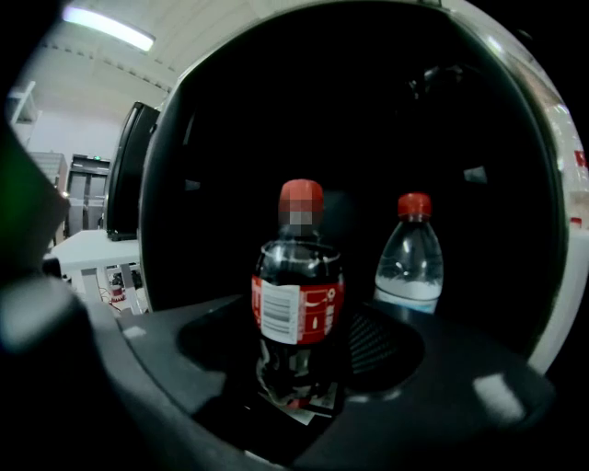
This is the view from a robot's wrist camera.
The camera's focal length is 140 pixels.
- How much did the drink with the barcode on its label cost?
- The photo doesn't show what it cost, so I can't tell.
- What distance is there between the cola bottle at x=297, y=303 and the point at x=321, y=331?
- around 1.0 inches
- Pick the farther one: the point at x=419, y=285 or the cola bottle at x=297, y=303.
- the point at x=419, y=285
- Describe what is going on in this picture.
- A wide, fisheye-like view shows two plastic bottles in front of a large black area, one holding a dark drink and the other clear. Dark gripper-like parts fill the lower edge. To the left is a bright room with a ceiling light, a white table and a doorway in the background.
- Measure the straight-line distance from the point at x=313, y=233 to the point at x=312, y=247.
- around 0.4 inches
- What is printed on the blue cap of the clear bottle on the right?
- That cap is red, not blue.
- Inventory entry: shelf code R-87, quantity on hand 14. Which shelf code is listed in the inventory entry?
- Shelf code R-87.
